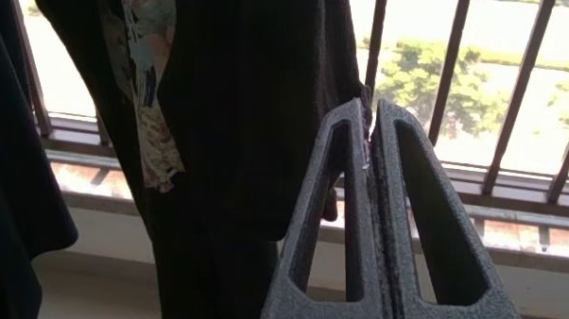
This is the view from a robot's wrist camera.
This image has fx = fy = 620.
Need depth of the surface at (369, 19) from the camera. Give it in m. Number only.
1.009
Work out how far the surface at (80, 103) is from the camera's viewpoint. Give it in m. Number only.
1.282
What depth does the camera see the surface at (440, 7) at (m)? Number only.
0.982
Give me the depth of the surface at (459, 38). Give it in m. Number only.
0.996
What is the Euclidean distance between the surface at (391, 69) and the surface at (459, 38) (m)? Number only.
0.137
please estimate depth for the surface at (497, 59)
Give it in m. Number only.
1.033
